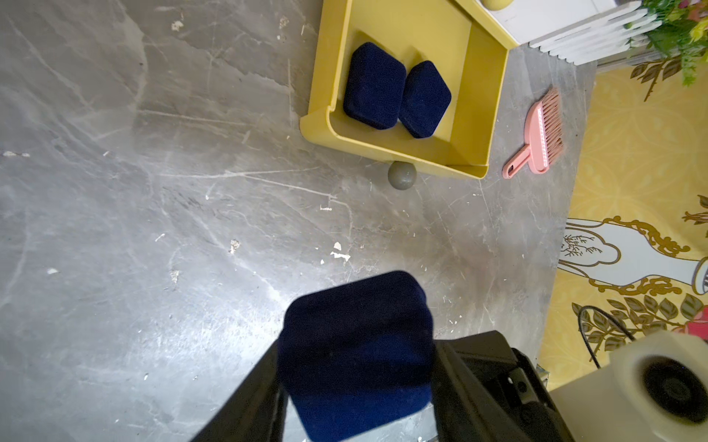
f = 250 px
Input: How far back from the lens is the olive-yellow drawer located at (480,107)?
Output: 28.5 cm.
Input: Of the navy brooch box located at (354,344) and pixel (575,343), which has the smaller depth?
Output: The navy brooch box located at (354,344).
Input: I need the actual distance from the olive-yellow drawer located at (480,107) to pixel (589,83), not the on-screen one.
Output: 48.9 cm.
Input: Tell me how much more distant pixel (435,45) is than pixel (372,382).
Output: 19.8 cm.
